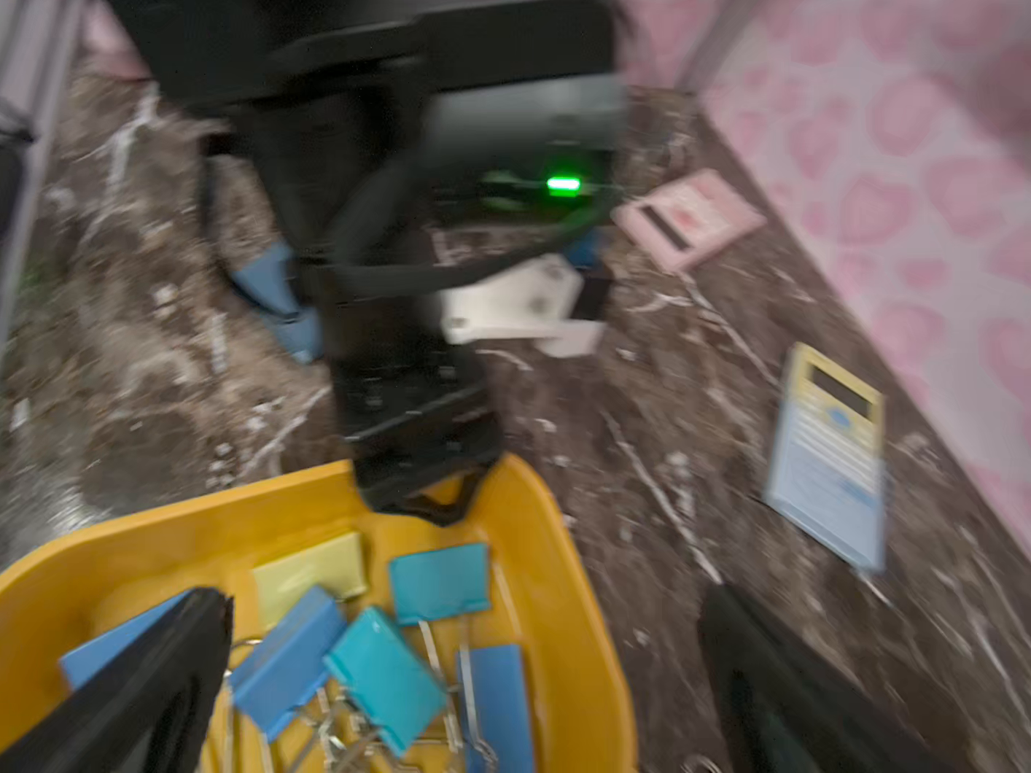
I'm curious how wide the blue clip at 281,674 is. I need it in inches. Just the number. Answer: 1.3
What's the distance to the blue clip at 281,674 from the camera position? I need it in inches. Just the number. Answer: 8.4
